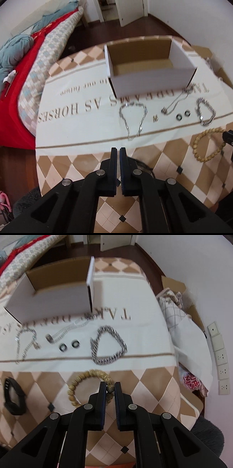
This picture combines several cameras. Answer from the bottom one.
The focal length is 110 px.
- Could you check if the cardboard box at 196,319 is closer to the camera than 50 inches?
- Yes
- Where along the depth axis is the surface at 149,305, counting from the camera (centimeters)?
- About 22.9 centimeters from the camera.
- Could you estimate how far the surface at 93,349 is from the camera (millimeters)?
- Roughly 182 millimeters from the viewpoint.
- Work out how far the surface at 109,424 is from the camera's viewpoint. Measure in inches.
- The camera is 5.8 inches from the surface at 109,424.
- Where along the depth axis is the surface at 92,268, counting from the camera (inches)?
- Roughly 6.1 inches.
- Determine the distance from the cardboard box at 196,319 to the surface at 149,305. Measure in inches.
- They're about 24.7 inches apart.
